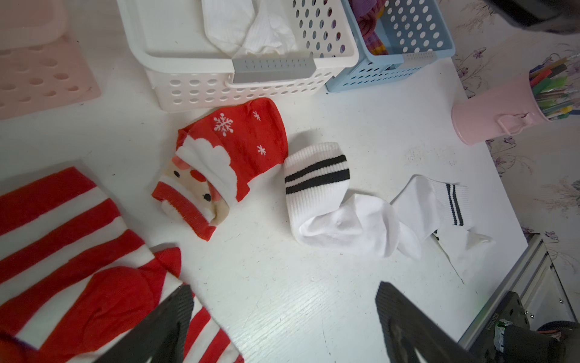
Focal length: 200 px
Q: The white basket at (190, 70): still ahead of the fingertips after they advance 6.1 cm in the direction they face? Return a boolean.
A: true
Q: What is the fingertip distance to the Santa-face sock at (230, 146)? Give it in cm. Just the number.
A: 16.0
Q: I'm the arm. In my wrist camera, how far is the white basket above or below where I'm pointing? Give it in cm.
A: up 8.7
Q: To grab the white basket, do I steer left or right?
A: left
